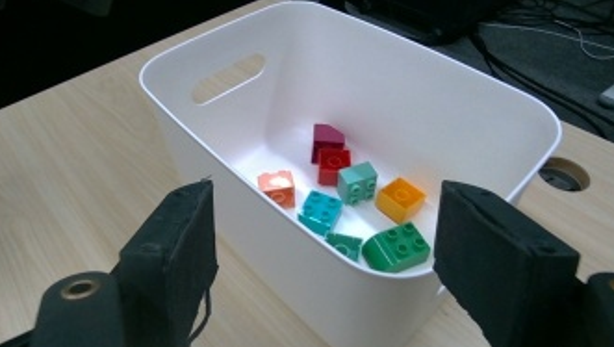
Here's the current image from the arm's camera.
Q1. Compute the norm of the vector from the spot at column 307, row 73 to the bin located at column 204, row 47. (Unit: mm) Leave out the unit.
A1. 113

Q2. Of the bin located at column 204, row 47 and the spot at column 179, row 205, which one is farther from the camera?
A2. bin located at column 204, row 47

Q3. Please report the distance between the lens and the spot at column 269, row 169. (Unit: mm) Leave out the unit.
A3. 423

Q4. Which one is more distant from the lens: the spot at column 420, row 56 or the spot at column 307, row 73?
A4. spot at column 307, row 73

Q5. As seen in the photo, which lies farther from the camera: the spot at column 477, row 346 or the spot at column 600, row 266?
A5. spot at column 600, row 266

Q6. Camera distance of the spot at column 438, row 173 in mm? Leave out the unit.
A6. 357

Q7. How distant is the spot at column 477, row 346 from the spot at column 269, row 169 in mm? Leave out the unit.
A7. 245

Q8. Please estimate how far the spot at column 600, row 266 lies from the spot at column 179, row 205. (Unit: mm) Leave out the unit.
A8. 394

